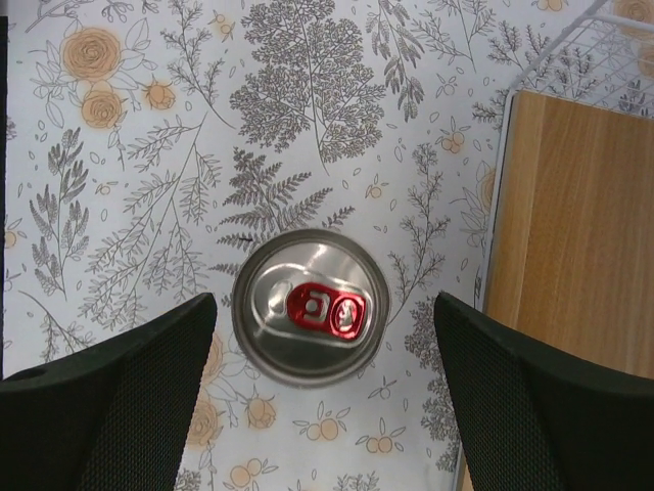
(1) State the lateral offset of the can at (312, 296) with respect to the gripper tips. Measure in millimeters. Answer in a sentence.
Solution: With respect to the gripper tips, the lateral displacement of the can at (312, 296) is 3 millimetres left.
